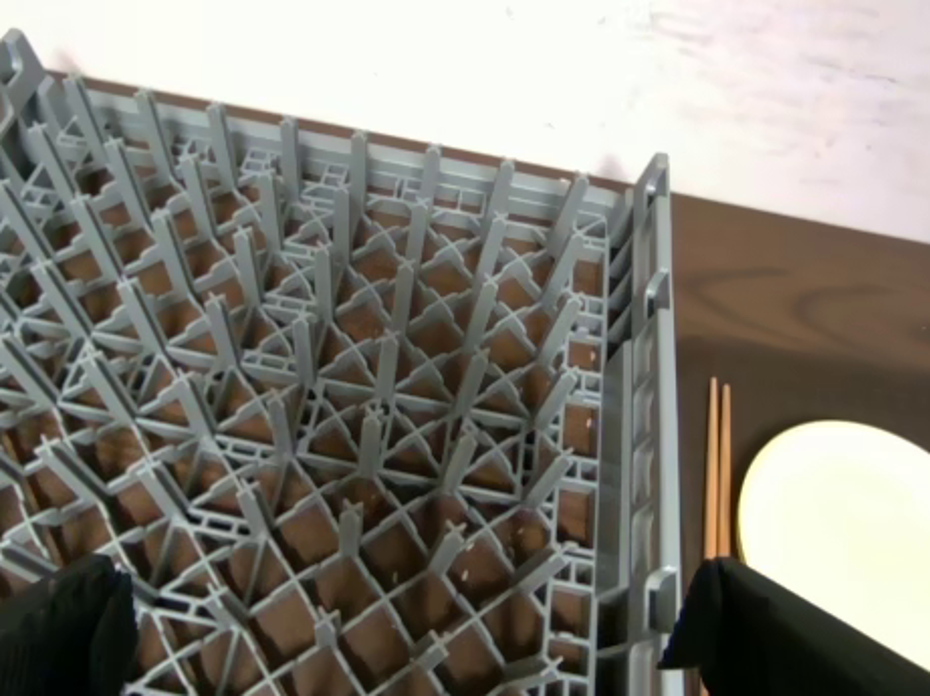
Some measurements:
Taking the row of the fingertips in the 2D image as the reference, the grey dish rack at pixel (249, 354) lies above it.
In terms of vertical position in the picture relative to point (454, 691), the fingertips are further up.
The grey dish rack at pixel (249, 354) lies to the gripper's left.
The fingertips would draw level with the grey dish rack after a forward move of 341 mm.
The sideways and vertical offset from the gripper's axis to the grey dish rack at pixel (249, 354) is 105 mm left and 122 mm down.
